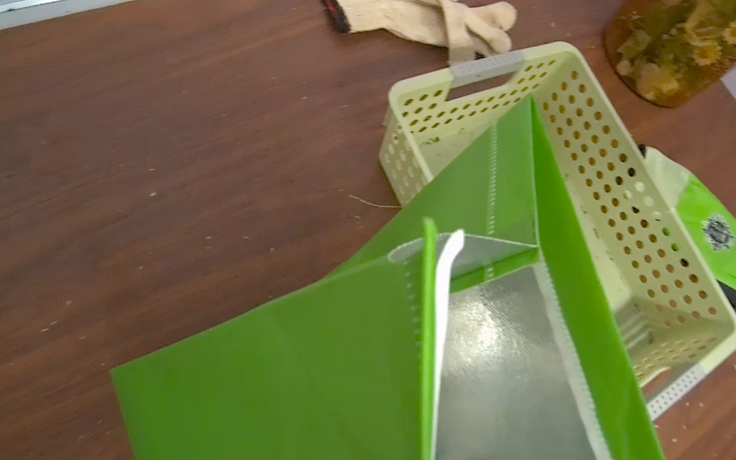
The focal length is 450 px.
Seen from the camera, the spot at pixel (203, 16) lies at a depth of 0.439 meters.
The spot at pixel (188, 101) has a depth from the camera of 0.406 meters.
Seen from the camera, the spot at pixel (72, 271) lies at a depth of 0.343 meters.
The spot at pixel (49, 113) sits 0.379 meters from the camera.
